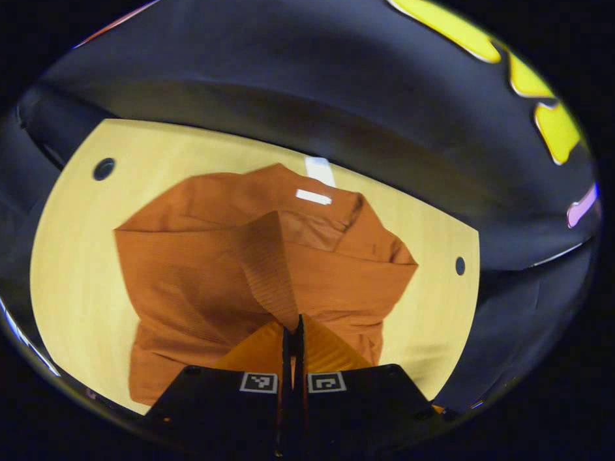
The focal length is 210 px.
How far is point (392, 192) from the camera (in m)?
0.390
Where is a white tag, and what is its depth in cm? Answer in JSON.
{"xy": [302, 194], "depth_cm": 32.9}
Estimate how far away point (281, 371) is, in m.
0.073
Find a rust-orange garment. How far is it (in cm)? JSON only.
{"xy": [259, 253], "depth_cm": 14.5}
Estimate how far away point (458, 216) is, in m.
0.425
